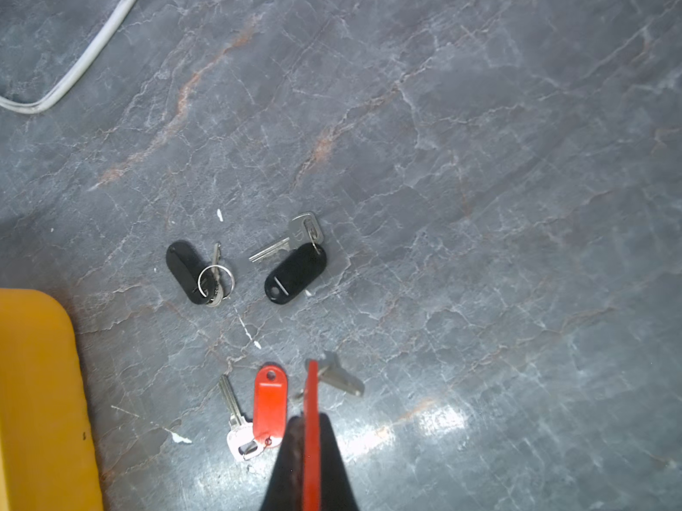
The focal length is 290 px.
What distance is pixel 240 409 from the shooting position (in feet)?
0.638

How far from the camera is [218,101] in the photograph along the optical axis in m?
0.207

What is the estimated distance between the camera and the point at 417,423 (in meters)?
0.189

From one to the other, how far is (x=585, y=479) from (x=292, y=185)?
239 millimetres

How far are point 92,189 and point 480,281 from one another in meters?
0.289

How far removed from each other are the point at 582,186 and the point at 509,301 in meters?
0.077

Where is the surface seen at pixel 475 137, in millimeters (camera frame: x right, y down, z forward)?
(84, -70, 196)

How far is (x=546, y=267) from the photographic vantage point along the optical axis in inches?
7.50

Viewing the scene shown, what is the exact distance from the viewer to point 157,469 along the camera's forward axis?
0.194m

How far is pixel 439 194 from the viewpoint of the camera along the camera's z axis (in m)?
0.196

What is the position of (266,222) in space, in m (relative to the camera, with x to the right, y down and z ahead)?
(-0.054, -0.022, 0.200)

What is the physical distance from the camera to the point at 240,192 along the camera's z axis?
20.2 cm

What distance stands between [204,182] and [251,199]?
0.039 m

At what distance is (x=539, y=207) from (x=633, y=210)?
0.049 meters

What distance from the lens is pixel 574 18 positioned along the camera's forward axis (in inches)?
7.77

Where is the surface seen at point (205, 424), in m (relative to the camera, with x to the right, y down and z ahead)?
(-0.096, 0.110, 0.194)

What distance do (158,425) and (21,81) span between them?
289 millimetres

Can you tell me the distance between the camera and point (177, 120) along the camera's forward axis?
207mm
